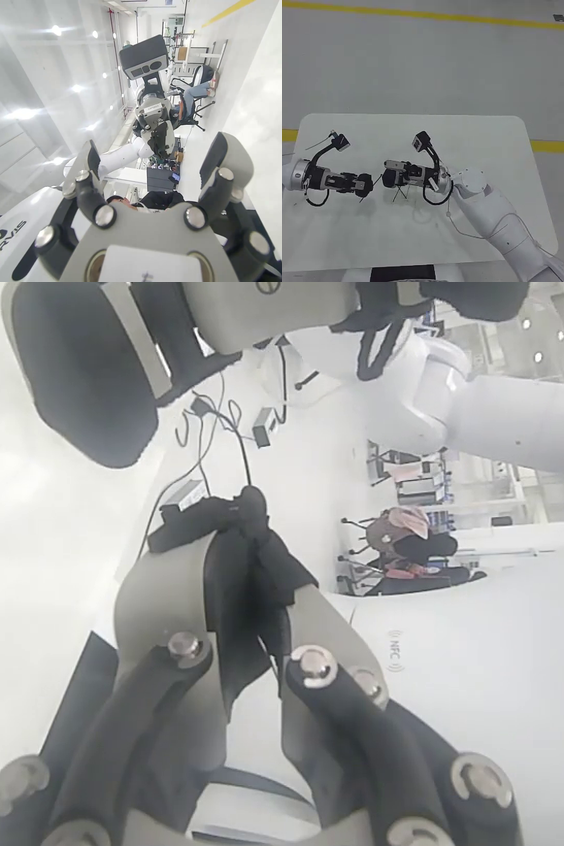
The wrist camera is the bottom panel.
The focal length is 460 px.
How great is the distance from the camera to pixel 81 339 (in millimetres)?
129

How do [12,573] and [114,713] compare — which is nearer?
[114,713]

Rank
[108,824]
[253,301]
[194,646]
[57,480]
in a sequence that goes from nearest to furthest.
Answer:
[108,824] < [194,646] < [253,301] < [57,480]

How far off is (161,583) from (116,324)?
0.090m

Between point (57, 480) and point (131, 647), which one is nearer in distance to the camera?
point (131, 647)

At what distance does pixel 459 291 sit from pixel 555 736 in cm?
30.1

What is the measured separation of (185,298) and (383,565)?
3910 mm

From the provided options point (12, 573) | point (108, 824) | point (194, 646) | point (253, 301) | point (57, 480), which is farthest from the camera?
point (57, 480)

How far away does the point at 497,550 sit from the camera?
4.513 meters

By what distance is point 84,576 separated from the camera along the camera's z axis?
409 millimetres

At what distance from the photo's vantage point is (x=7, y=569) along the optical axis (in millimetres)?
333

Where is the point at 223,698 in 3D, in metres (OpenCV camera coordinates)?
(-0.012, 0.028, 0.095)

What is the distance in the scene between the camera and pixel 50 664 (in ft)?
1.205

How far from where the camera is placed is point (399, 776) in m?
0.072

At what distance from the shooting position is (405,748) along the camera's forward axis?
7.7 cm

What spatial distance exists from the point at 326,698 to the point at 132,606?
0.049 m

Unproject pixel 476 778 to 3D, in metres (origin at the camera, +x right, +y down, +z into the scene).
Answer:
(0.031, 0.034, 0.078)

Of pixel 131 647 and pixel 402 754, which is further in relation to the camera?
pixel 131 647

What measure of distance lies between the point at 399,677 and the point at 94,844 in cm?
33.7

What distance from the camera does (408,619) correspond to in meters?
0.406

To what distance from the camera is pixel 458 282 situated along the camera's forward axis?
0.124 metres

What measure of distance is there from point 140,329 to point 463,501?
5.036 metres

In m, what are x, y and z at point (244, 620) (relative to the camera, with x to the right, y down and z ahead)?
(-0.010, 0.014, 0.114)
